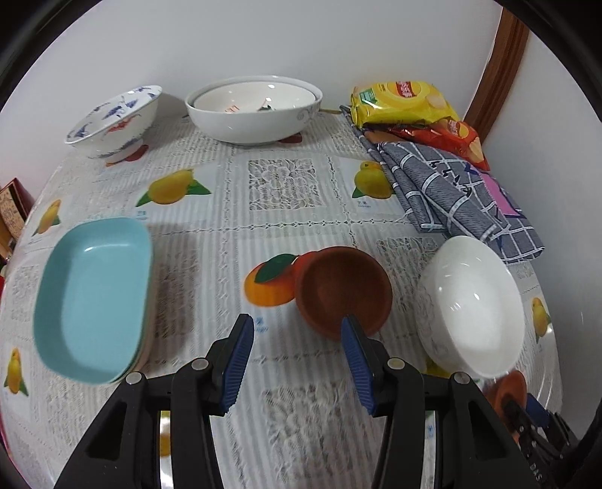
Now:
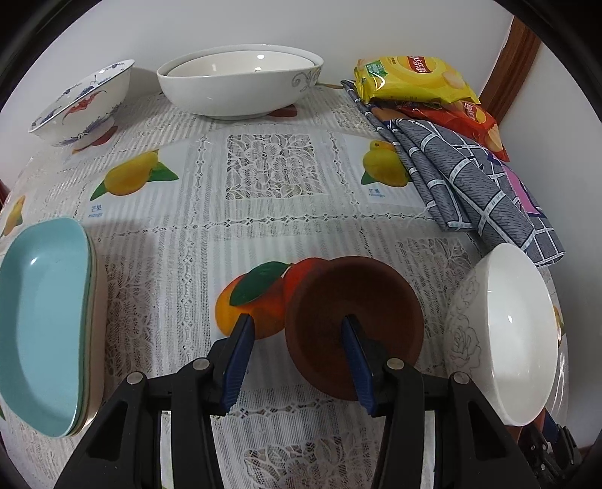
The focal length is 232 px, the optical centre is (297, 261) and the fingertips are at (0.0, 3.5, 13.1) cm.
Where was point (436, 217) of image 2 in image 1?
[413, 222]
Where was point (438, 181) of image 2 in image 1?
[414, 192]
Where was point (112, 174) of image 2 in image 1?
[153, 187]
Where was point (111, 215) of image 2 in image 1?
[156, 219]
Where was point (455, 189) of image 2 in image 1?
[427, 197]
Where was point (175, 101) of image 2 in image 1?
[201, 127]
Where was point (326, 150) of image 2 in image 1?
[325, 171]
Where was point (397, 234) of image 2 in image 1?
[379, 235]
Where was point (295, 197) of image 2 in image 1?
[301, 208]
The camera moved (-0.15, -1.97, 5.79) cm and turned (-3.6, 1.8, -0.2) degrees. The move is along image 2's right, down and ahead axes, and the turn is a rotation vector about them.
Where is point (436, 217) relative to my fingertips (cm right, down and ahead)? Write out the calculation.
In image 1: (413, 222)
Lens distortion: too large to triangulate
Estimated depth ~ 17.8 cm
Right of the camera ~ 12.4 cm
Down from the camera ~ -3.9 cm
From the fingertips = (right, down, depth) - fingertips = (12.4, -3.9, 17.8) - (0.0, 3.5, 13.1) = (12.4, -7.4, 4.7) cm
Between the fingers? no
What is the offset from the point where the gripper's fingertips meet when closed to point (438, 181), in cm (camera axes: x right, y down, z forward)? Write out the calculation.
In image 1: (414, 192)
Lens distortion: too large to triangulate
Estimated depth ~ 17.0 cm
Right of the camera ~ 12.6 cm
Down from the camera ~ -7.1 cm
From the fingertips = (right, down, depth) - fingertips = (12.6, -7.1, 17.0) - (0.0, 3.5, 13.1) = (12.6, -10.6, 3.9) cm
Between the fingers? no
